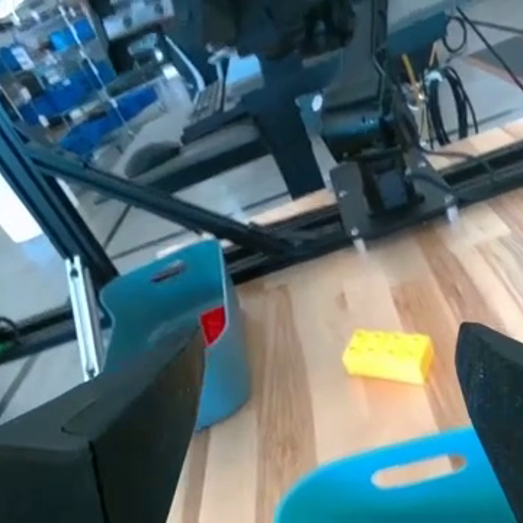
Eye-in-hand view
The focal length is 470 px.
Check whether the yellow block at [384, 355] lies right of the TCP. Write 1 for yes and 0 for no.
1
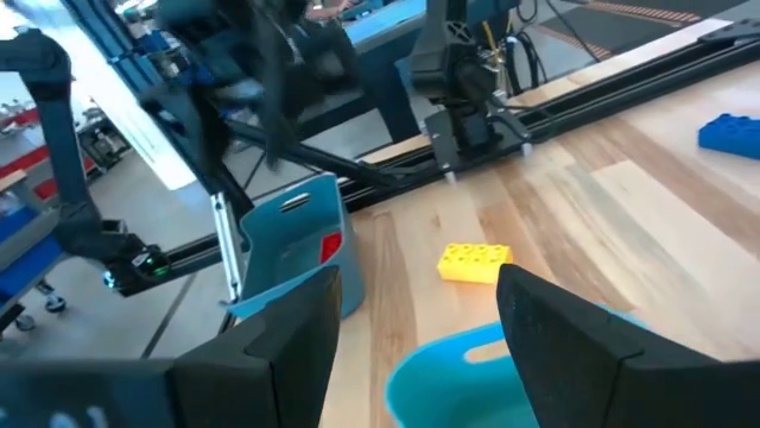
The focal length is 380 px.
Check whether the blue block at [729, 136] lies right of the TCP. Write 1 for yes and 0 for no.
1
